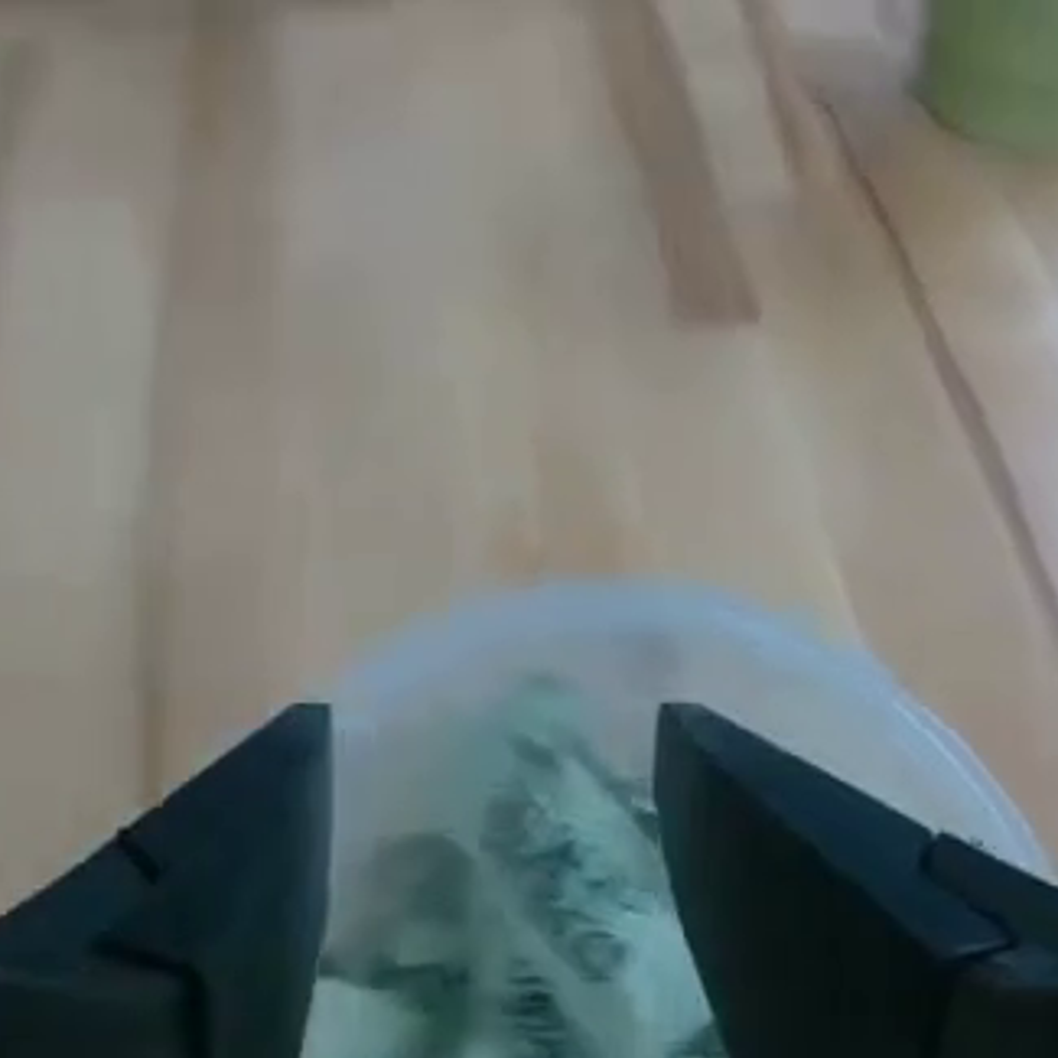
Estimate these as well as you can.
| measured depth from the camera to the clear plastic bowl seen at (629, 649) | 5.9 in |
